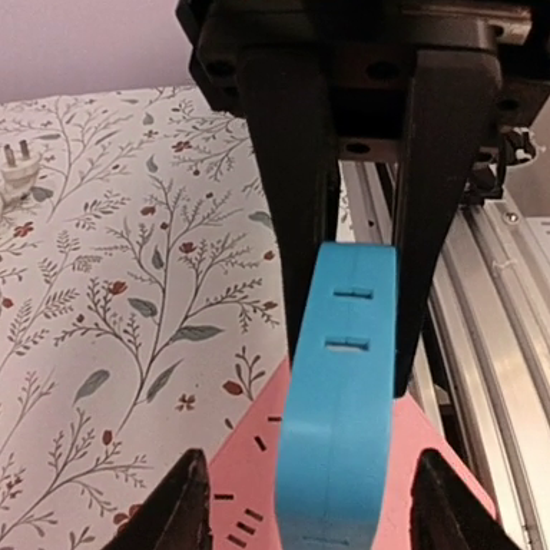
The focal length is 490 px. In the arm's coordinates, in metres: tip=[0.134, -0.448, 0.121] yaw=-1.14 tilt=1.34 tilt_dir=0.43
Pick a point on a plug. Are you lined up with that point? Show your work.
Plug: at (20, 171)
Spot straight below the gripper: (312, 475)
Offset right in the image: about -0.234 m
Offset up in the image: about 0.259 m
Image right, in the arm's axes = (cos(yaw), sin(yaw)) = (cos(-1.14), sin(-1.14)) = (0.418, -0.909)
Image up, in the arm's axes = (-sin(yaw), cos(yaw)) = (0.909, 0.418)
Move = offset right * image right + offset up * image up = -0.234 * (0.418, -0.909) + 0.259 * (0.909, 0.418) = (0.138, 0.321) m
New position = tip + move = (0.134, -0.448) + (0.138, 0.321) = (0.272, -0.127) m
Distance to move = sqrt(0.138^2 + 0.321^2) = 0.349 m
Lined up (within 0.02 m)? 0.349 >= 0.02, so no
